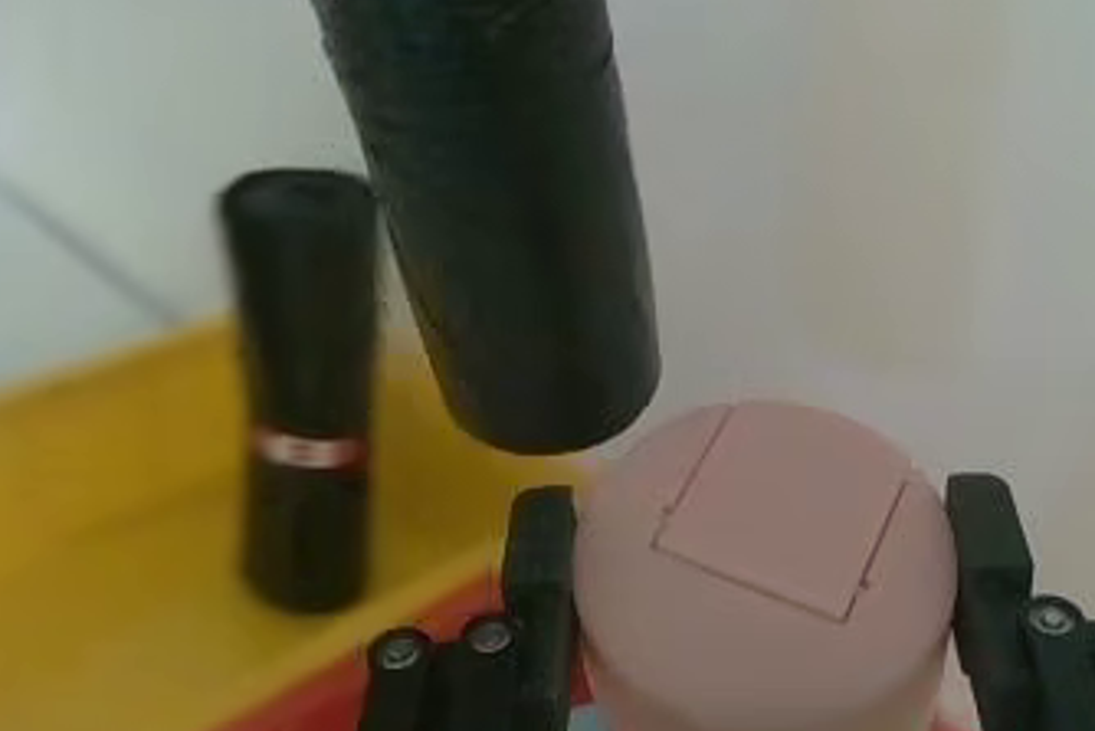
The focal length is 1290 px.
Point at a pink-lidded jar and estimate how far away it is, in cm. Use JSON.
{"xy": [762, 545], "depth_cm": 16.2}
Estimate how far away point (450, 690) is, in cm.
14.2
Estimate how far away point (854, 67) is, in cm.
34.6
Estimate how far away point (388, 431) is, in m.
0.488
